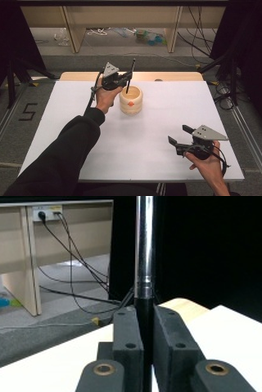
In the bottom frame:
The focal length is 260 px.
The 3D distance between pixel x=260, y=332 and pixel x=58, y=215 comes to 1.31 m.
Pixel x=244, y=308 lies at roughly 0.93 m from the camera.
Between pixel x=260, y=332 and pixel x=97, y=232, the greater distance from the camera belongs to pixel x=97, y=232.
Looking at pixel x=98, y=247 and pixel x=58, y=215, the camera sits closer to pixel x=58, y=215.
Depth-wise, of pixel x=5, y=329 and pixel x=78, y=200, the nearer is pixel x=78, y=200.
